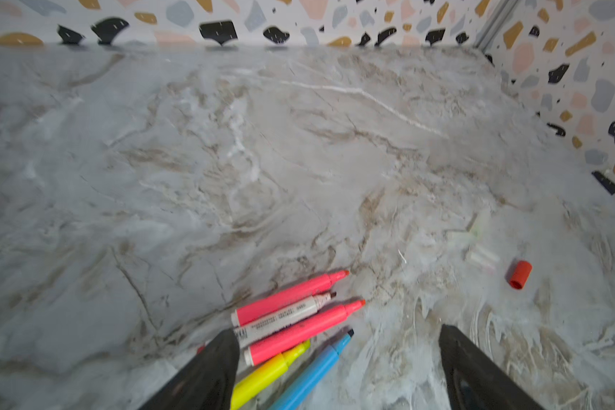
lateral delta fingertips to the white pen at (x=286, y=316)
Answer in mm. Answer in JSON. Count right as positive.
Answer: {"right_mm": -48}
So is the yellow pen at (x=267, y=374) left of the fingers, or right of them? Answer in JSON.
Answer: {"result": "left"}
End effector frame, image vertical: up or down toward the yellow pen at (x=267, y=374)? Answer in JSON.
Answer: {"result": "down"}
